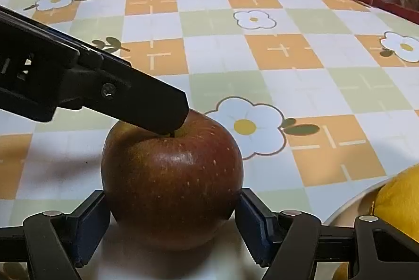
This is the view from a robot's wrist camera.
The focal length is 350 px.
Can you estimate how wide the dark red apple at [171, 176] actually is?
approx. 0.052 metres
Depth estimate for the checked tablecloth at [283, 66], please.
approx. 0.268 metres
What's the depth to the dark red apple at [171, 176]?
approx. 0.114 metres
